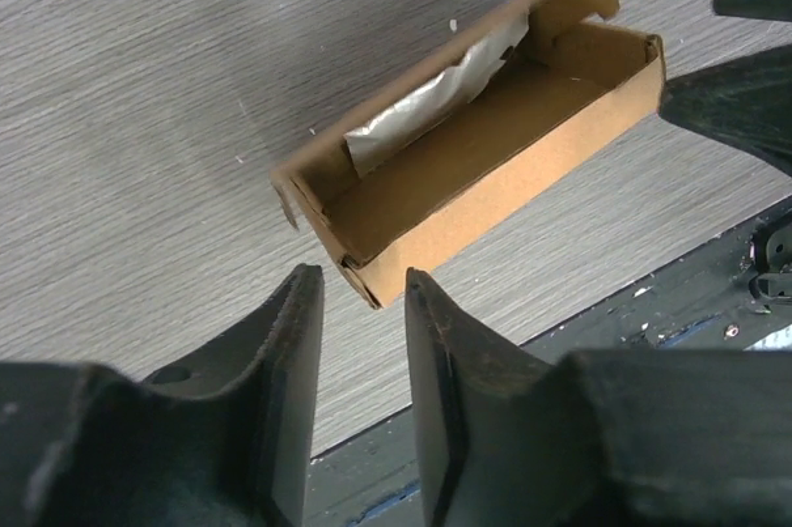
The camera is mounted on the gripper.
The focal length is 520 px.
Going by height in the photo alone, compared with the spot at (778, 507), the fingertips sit higher.
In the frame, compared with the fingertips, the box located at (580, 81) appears higher.
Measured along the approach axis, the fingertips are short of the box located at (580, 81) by 8.7 cm.
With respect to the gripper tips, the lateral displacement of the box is 8.5 cm right.
